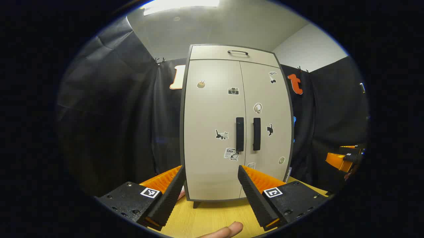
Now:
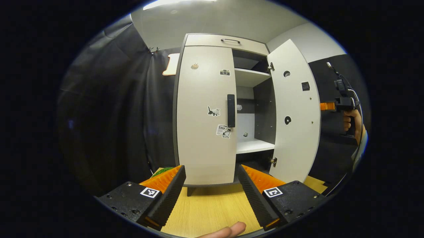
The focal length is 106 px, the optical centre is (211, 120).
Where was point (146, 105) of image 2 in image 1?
[154, 119]
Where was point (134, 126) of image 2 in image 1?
[142, 140]
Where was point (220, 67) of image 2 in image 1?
[228, 85]
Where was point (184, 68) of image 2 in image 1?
[190, 87]
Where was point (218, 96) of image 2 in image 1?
[226, 118]
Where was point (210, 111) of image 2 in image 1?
[218, 135]
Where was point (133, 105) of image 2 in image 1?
[141, 120]
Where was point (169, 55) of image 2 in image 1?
[175, 67]
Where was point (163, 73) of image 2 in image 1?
[170, 86]
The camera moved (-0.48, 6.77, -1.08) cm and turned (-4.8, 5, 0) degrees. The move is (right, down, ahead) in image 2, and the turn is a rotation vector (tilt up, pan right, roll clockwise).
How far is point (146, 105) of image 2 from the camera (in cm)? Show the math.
Match in image 1: (154, 119)
Lens distortion: too large to triangulate
Estimated depth ≈ 78.0 cm
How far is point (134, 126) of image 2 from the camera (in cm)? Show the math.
Match in image 1: (142, 140)
Lens distortion: too large to triangulate
Estimated depth ≈ 64.5 cm
